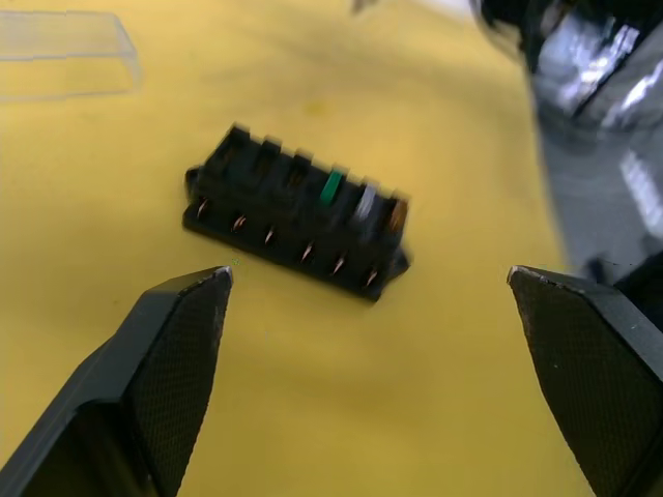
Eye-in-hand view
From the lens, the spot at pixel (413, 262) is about 8.1 in away.
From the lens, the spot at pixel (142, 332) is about 2.5 in away.
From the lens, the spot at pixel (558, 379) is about 3.2 in away.
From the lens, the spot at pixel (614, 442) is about 2.5 in away.
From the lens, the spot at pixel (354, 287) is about 6.8 in away.
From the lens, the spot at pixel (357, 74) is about 11.7 in away.
